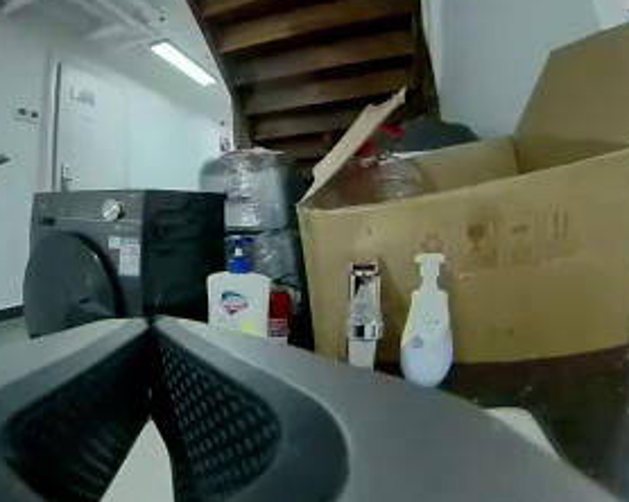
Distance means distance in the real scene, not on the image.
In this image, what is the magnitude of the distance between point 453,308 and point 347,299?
0.497 ft

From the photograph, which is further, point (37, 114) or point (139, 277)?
point (37, 114)

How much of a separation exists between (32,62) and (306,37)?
6.480ft

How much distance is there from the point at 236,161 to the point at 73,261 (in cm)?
101.7

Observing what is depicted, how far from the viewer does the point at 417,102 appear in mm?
2283

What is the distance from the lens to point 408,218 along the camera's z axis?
51.8cm

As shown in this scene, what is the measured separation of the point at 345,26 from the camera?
5.777ft

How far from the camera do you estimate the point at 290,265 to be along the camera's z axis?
5.641 ft

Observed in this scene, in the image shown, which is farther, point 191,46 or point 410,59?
point 191,46

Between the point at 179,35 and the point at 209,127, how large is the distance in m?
1.869

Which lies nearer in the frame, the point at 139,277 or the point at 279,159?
the point at 139,277

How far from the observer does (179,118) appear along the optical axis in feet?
12.061

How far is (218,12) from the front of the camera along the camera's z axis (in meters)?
1.572

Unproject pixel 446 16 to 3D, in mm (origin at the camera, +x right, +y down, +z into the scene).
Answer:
(828, -1174, 1712)

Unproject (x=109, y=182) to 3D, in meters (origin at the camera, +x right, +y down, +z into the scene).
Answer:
(-1.740, -0.553, 2.572)

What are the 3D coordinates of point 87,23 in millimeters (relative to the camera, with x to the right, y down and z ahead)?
(-1720, -1853, 1934)

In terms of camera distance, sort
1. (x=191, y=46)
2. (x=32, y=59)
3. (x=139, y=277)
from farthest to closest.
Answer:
(x=191, y=46) > (x=32, y=59) > (x=139, y=277)

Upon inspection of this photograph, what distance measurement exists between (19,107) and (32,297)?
1.640 metres

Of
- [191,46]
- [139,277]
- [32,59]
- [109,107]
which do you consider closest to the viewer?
[139,277]

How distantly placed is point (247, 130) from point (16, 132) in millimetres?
1679

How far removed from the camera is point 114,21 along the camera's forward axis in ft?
6.427

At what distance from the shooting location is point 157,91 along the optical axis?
10.487 feet

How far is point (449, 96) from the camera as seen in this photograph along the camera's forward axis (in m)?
2.111
